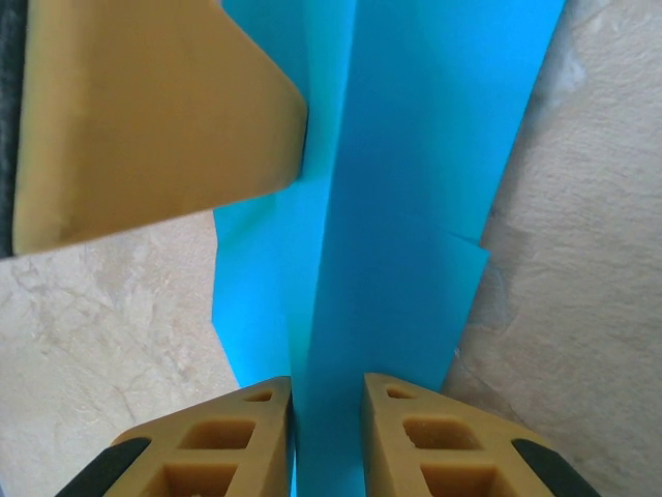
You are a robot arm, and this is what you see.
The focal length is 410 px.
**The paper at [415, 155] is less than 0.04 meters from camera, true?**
no

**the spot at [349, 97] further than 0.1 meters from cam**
no

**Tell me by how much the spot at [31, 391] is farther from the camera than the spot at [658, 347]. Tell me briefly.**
Just about 0.155 meters.

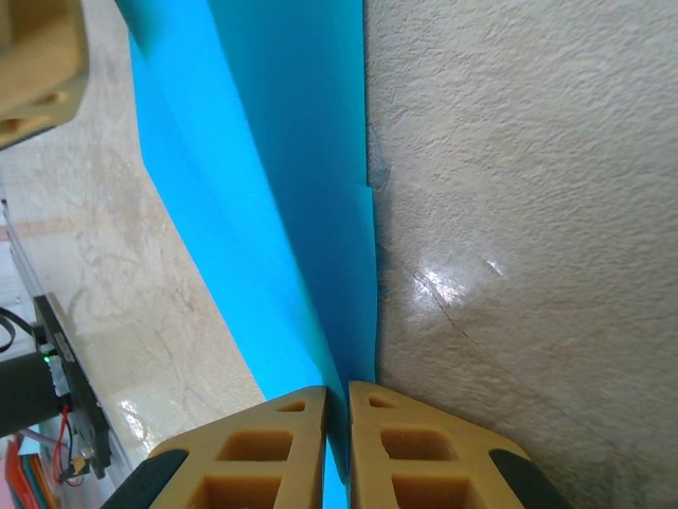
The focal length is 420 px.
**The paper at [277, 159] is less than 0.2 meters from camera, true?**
yes

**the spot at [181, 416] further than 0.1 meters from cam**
yes

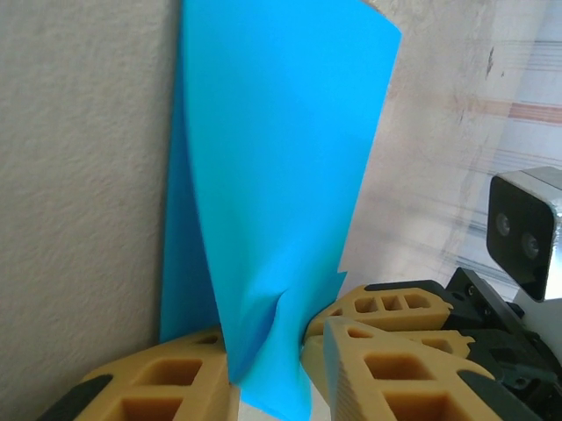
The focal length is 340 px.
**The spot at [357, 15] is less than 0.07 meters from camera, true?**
no

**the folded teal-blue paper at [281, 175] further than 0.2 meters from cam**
no

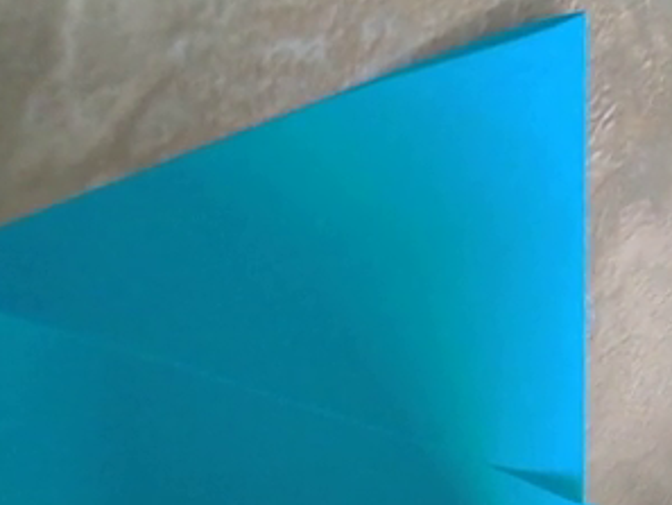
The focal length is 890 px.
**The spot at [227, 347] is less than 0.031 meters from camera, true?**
no

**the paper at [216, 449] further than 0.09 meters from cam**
no

